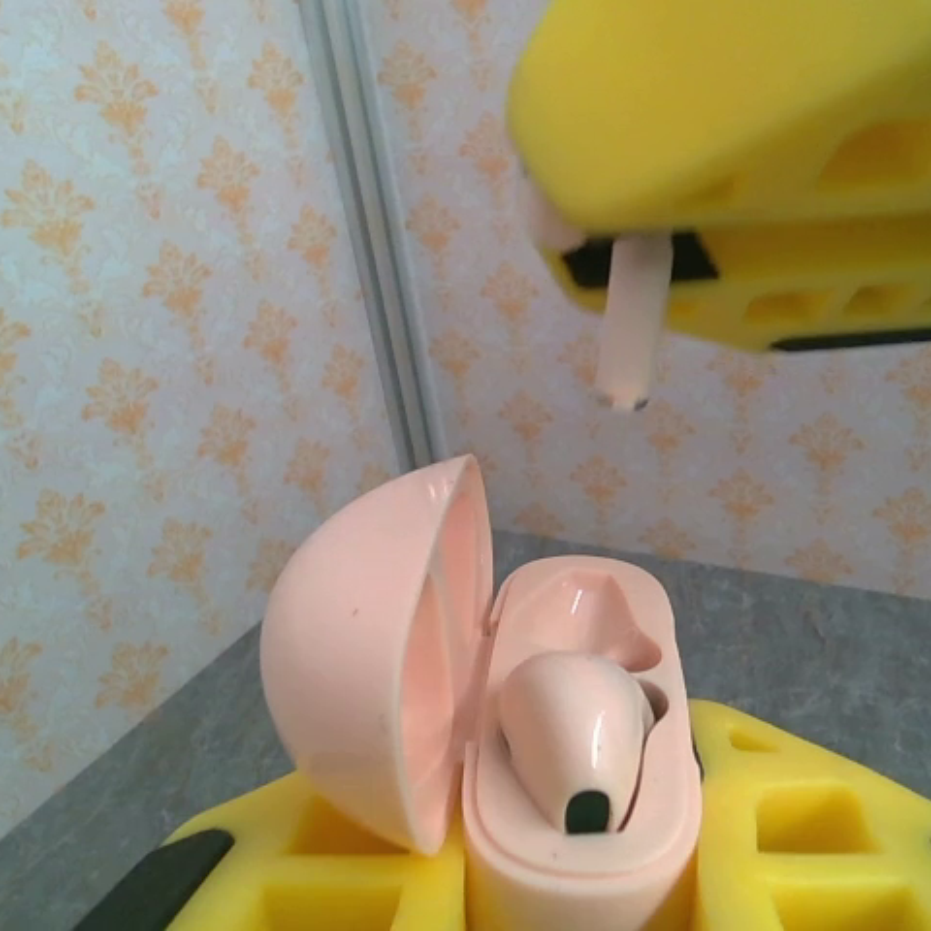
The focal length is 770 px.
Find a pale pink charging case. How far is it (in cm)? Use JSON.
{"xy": [390, 650], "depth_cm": 5.5}
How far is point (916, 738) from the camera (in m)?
0.475
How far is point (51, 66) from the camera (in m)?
0.457
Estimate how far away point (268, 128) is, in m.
0.605
